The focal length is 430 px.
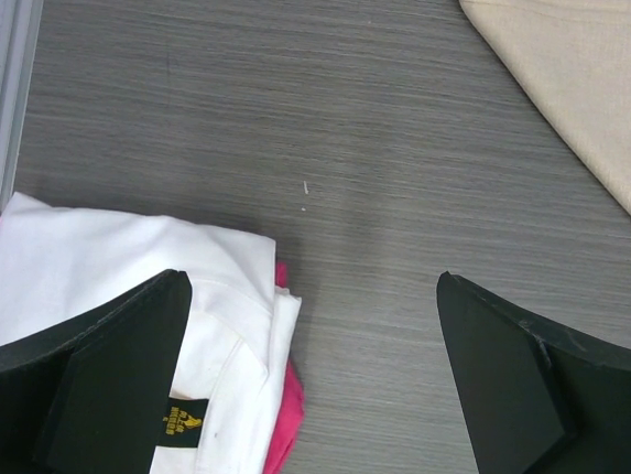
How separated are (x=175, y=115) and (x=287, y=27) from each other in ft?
0.39

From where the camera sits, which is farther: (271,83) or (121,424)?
(271,83)

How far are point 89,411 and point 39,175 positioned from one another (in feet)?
1.12

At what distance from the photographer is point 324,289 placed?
0.35 metres

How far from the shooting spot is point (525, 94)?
34.6 centimetres

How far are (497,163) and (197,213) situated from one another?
0.25 meters

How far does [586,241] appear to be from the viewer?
0.34 metres

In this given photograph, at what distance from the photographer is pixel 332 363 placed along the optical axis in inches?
13.76

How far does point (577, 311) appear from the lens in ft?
1.12

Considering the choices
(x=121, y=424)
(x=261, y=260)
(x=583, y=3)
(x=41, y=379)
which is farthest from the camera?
(x=583, y=3)

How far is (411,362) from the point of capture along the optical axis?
34.7 centimetres

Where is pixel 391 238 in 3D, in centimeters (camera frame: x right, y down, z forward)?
(6.1, 0.1, 34.8)

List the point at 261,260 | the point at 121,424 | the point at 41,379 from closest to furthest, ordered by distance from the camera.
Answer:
the point at 41,379, the point at 121,424, the point at 261,260

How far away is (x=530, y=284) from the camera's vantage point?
0.34m

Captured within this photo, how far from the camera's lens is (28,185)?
361 mm

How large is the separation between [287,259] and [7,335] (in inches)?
8.07

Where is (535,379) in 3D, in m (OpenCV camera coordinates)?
(0.043, 0.028, 0.083)

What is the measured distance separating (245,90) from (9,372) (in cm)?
32.1

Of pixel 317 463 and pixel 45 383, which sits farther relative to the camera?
pixel 317 463

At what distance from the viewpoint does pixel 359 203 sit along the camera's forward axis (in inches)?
13.77

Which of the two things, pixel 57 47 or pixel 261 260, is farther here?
pixel 57 47

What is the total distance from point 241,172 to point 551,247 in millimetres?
258

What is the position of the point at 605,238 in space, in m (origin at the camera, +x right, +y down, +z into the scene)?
(0.233, 0.001, 0.341)
